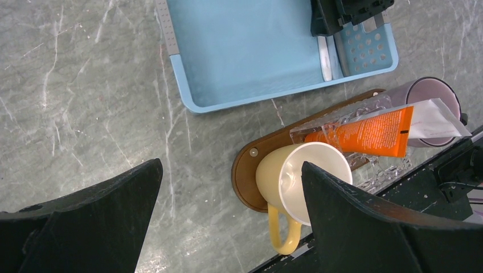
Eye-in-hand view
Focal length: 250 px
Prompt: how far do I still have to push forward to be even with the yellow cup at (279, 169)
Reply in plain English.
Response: The along-axis distance from the fingertips to the yellow cup at (279, 169) works out to 4.3 centimetres.

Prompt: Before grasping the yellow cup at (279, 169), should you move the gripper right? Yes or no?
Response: Yes

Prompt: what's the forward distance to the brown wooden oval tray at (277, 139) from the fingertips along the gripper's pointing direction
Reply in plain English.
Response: The axial distance from the jaws to the brown wooden oval tray at (277, 139) is 13.2 centimetres.

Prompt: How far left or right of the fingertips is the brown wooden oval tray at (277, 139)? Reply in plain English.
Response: Taken left-right from the claw, the brown wooden oval tray at (277, 139) is located 5.5 centimetres to the right.

